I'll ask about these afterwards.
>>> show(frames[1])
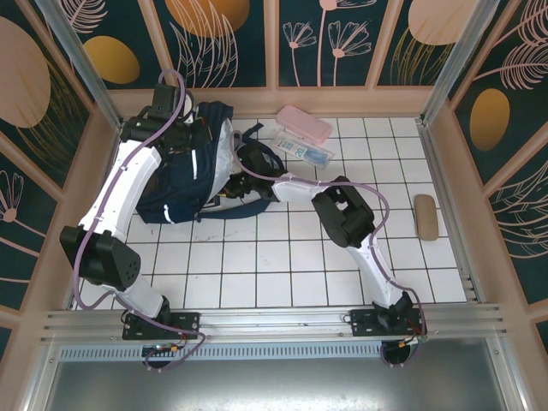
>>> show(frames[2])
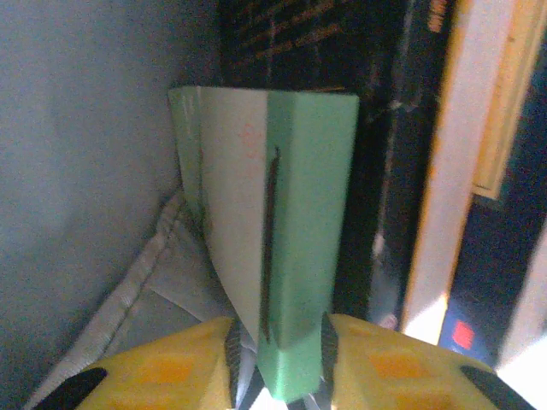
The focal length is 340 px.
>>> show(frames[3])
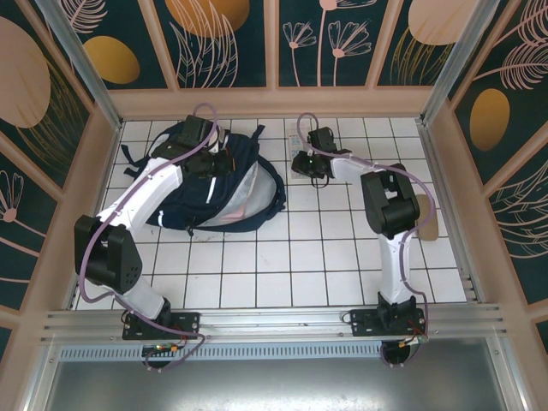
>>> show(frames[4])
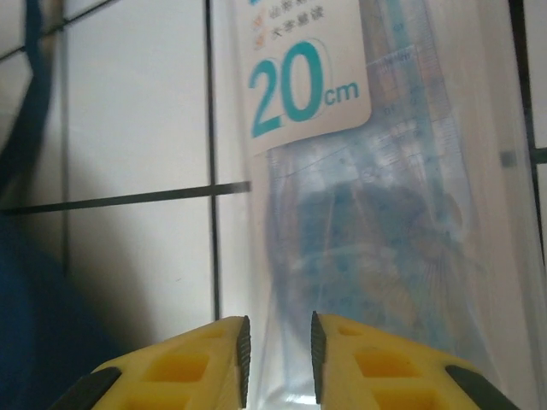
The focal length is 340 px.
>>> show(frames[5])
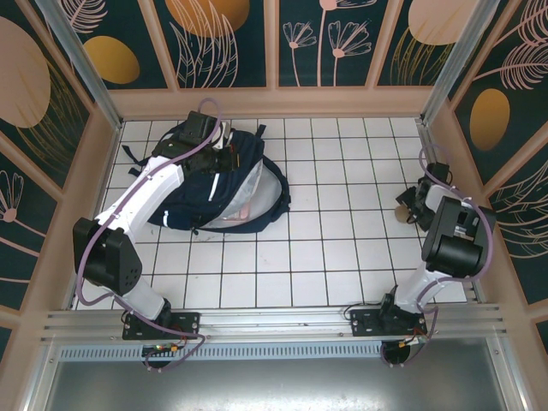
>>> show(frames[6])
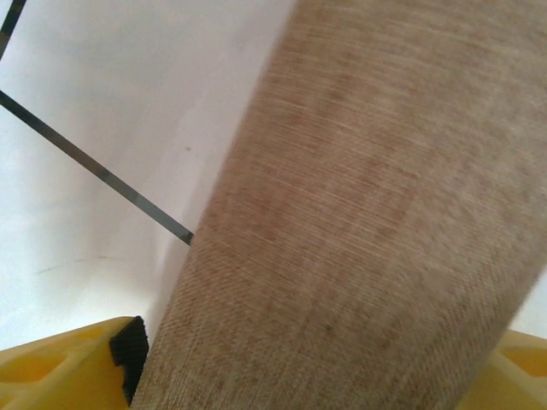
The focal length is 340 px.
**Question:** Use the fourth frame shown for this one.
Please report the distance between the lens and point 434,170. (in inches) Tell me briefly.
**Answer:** Estimated at 3.7 inches.

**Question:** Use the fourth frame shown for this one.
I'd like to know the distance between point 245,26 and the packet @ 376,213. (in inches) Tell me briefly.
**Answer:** Somewhere around 3.3 inches.

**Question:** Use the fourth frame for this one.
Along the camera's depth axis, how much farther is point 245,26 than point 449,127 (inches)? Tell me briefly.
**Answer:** Point 245,26 is farther by 1.3 inches.

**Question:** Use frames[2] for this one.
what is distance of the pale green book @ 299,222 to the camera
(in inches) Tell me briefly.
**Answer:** Depth: 3.4 inches.

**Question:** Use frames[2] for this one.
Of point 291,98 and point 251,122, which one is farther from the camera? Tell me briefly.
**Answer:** That's point 251,122.

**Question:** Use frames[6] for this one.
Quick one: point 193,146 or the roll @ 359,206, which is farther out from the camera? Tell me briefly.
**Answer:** Point 193,146 is further.

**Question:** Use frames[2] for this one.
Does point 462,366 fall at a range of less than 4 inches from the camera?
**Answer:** Yes.

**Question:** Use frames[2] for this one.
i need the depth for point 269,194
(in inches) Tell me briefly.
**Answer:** That's 3.7 inches.

